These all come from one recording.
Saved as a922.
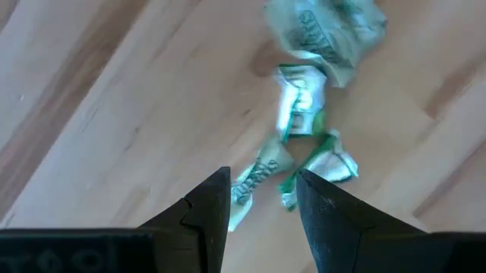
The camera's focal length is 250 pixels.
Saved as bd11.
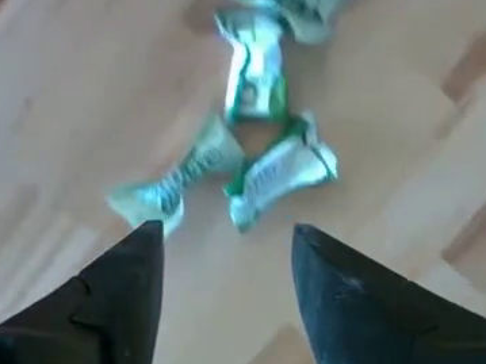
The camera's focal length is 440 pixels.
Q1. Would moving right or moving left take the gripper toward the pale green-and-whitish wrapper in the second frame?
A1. Left

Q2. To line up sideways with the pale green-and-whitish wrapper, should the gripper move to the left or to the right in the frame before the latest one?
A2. Right

